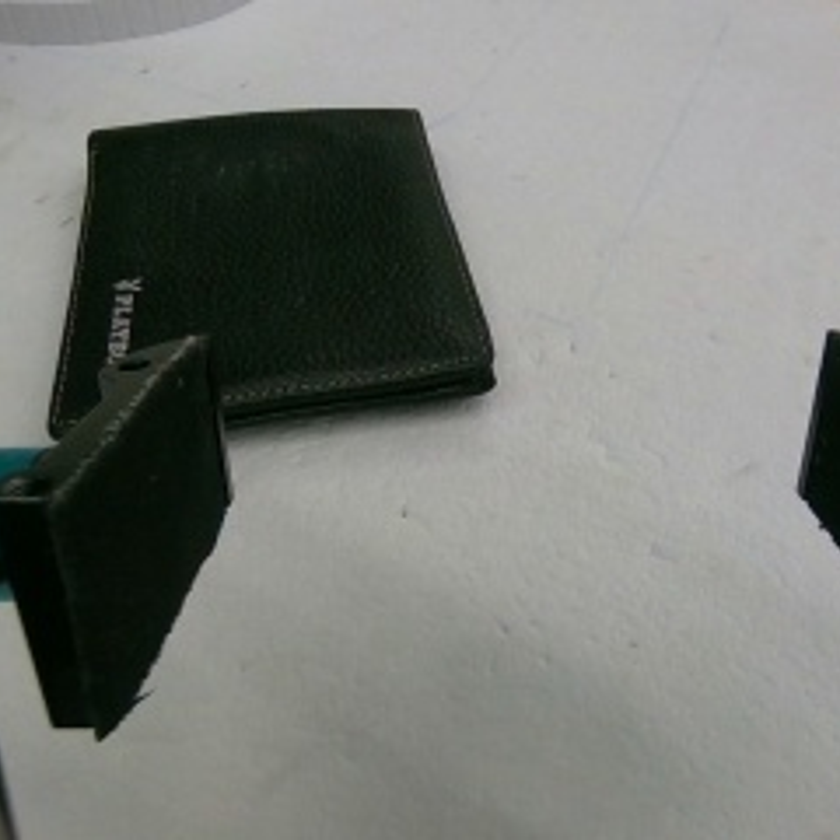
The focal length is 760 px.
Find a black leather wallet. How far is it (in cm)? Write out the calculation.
Position in the image: (267, 239)
Edge pixels: (74, 281), (461, 251)
Size in pixels = sqrt((461 - 74)^2 + (281 - 251)^2) = 388 px
True size ≈ 9.4 cm
Depth = focal length * true size / size in pixels = 760 * 9.4 / 388 = 18.4 cm
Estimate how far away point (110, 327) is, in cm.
17.3
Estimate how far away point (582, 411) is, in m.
0.181
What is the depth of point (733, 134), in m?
0.260
